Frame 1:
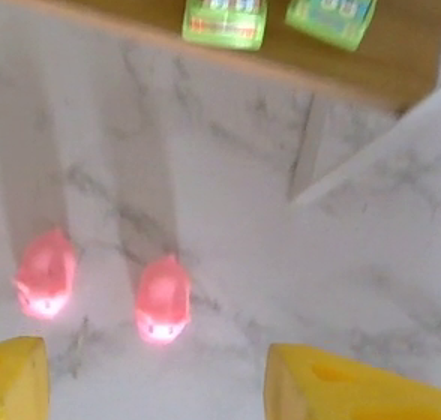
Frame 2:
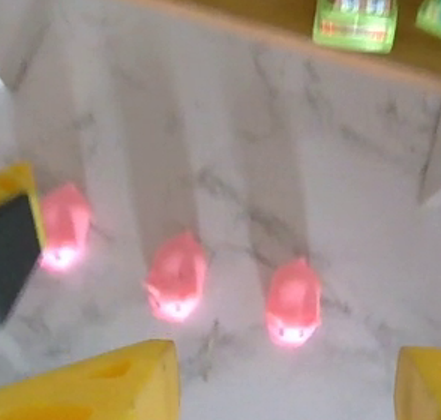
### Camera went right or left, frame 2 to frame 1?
right

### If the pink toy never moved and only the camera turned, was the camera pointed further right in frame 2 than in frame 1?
no

